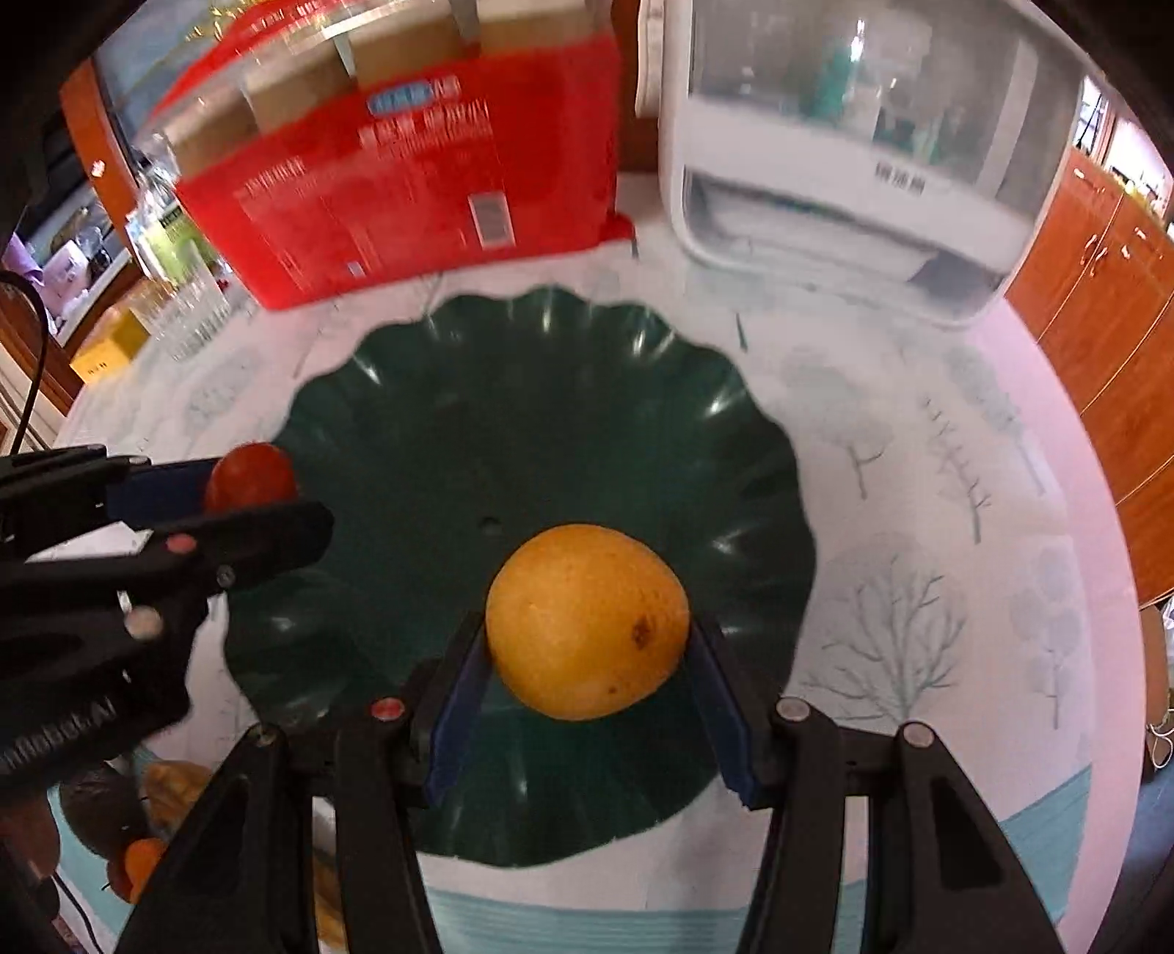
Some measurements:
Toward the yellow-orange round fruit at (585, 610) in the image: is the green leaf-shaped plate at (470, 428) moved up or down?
down
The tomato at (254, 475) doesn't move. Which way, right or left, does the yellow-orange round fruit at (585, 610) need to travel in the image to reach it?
left
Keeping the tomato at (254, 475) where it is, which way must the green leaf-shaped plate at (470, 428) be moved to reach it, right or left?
left
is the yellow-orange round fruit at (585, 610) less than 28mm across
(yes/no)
no
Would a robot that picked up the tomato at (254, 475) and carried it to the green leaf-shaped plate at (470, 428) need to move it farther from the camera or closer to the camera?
farther
